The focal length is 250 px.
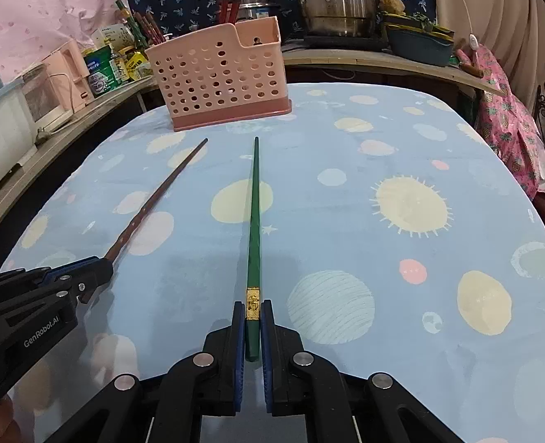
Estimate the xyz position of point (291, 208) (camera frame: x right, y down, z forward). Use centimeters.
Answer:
(1.4, -1.0, 19.4)

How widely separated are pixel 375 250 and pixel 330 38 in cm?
80.5

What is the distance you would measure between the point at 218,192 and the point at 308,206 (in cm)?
8.2

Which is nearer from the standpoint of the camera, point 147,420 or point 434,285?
point 147,420

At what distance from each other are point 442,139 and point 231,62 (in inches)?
11.13

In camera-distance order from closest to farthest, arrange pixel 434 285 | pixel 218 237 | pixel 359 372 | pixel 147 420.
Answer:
pixel 147 420 → pixel 359 372 → pixel 434 285 → pixel 218 237

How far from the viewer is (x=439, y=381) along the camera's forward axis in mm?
90

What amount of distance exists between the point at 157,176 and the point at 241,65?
0.597ft

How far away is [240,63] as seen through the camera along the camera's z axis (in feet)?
0.95

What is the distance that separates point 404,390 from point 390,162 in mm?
210

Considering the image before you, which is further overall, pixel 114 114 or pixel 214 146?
pixel 114 114

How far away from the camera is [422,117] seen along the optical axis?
11.96 inches

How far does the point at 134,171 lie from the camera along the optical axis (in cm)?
28.9

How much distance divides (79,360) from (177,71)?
35.8cm

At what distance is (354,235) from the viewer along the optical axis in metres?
0.17

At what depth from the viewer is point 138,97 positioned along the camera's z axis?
2.044 ft

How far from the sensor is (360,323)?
12.4cm

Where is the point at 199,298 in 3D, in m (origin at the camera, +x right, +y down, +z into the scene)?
(-0.045, 0.047, 0.149)

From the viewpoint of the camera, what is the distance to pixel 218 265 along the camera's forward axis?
16.5 cm

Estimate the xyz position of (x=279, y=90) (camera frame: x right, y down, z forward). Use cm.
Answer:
(1.2, -18.3, 32.2)

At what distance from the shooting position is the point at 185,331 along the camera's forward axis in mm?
133

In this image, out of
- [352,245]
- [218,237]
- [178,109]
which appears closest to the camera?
[352,245]
